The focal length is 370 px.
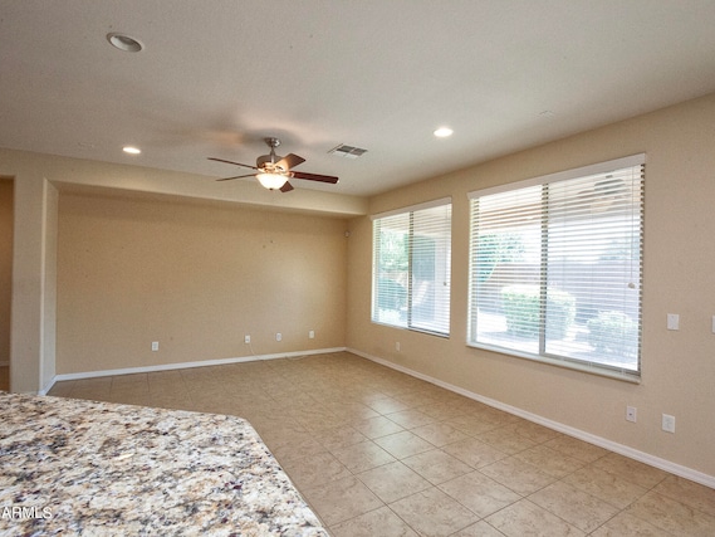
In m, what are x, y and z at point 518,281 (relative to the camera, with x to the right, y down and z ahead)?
(1.70, 0.13, 3.88)

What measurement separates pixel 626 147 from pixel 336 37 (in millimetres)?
2540

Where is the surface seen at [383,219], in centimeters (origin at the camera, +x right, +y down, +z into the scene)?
(44, -80, 607)

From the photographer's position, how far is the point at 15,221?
4053 mm

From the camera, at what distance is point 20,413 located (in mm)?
1159

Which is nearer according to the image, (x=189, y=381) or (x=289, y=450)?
(x=289, y=450)

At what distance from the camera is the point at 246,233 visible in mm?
6041

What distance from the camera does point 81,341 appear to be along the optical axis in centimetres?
499

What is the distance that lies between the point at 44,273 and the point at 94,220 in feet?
3.52

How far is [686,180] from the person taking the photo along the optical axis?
2.69 metres

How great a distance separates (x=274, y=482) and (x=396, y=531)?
1.68m

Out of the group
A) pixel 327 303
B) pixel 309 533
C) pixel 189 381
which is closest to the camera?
pixel 309 533

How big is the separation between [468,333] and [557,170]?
2.03 meters

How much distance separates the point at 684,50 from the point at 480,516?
2987 millimetres

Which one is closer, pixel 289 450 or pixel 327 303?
pixel 289 450

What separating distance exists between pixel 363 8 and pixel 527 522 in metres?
2.98

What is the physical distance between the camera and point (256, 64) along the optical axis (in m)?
2.36

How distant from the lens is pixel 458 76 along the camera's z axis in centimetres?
244

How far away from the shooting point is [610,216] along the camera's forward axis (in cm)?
314

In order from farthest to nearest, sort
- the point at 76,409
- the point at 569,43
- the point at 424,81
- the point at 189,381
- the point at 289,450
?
1. the point at 189,381
2. the point at 289,450
3. the point at 424,81
4. the point at 569,43
5. the point at 76,409

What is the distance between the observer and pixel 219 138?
3658 millimetres

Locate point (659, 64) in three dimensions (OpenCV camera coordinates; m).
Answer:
(1.86, -1.26, 2.26)

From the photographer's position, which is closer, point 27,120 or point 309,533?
point 309,533
